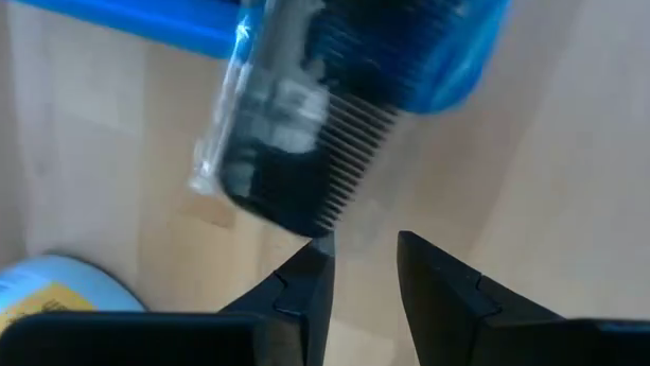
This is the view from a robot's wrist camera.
the surface at (364, 253) depth value: 13.4 cm
the surface at (362, 150) depth value: 9.0 cm
the surface at (51, 149) depth value: 16.0 cm
the surface at (322, 54) depth value: 8.0 cm
the surface at (212, 281) depth value: 15.8 cm
the surface at (373, 12) depth value: 7.7 cm
